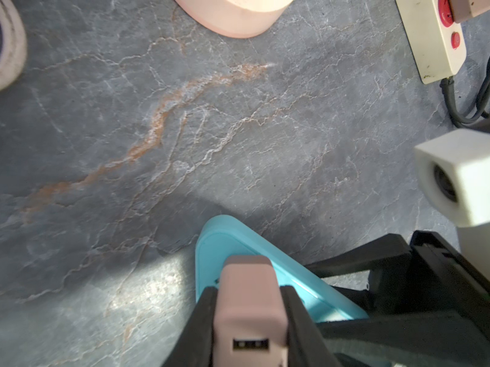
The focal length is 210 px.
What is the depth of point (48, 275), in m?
0.107
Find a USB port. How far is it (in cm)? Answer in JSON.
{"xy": [240, 344], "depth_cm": 6.6}
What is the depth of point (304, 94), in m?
0.174
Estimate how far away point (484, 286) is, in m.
0.095
